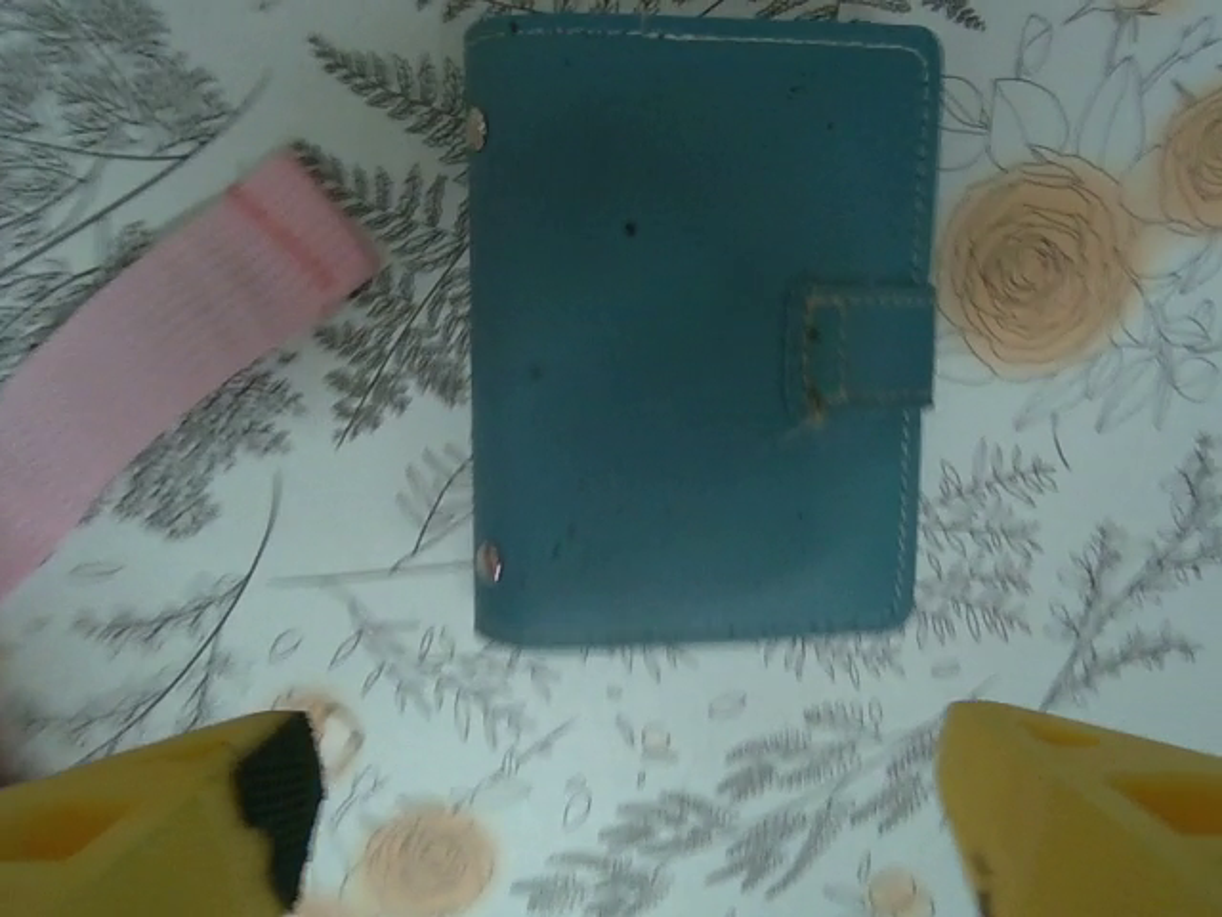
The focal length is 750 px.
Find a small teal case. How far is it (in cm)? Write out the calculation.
Position in the image: (697, 325)
Edge pixels: (472, 330), (932, 330)
Apparent size = 932 - 472 = 460 px
Real size: about 7.9 cm
Depth = focal length * real size / apparent size = 750 * 7.9 / 460 = 12.9 cm
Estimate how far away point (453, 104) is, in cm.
13.3
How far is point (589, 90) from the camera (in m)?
0.12
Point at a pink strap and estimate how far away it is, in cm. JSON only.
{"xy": [174, 365], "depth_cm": 13.5}
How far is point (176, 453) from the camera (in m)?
0.14
